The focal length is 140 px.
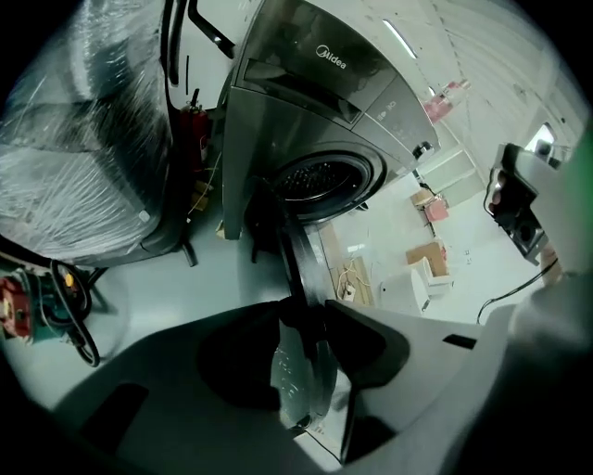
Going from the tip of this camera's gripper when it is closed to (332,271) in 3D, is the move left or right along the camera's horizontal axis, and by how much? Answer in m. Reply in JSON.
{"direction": "right", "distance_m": 0.264}

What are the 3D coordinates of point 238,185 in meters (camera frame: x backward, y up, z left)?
(-0.326, 0.128, 0.151)

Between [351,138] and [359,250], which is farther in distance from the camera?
[359,250]

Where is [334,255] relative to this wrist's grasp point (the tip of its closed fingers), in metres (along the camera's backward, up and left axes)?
(-1.007, -0.110, -0.291)

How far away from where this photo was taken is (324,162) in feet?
1.02

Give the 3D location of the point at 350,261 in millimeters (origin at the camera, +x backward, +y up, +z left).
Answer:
(-1316, -251, -514)

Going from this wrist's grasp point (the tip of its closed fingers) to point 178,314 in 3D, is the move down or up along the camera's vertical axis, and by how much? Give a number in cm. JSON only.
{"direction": "down", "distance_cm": 33.0}

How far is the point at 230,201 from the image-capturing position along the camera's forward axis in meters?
0.38

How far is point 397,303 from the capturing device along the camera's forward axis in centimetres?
135.1

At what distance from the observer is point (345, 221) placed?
5.243 ft

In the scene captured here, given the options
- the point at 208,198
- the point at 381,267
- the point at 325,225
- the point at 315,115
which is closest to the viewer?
the point at 315,115

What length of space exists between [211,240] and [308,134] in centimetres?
70.0

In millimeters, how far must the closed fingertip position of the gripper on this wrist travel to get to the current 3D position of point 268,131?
257

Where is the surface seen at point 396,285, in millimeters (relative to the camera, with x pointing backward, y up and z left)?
(-1431, -597, -1172)

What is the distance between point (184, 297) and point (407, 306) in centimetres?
197.6

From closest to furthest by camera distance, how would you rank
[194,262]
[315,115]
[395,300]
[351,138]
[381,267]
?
[315,115] → [351,138] → [194,262] → [395,300] → [381,267]

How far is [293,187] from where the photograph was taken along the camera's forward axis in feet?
1.85

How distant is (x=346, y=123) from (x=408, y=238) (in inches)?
126.49

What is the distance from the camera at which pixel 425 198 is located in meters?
3.30

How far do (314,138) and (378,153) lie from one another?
0.18 metres

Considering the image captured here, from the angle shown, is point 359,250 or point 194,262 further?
point 359,250

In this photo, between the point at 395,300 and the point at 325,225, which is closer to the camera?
the point at 325,225

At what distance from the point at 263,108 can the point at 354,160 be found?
248 mm

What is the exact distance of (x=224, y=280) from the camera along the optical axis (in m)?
0.65

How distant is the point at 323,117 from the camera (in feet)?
0.63

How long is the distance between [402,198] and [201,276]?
4.04m

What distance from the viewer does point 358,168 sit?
361mm
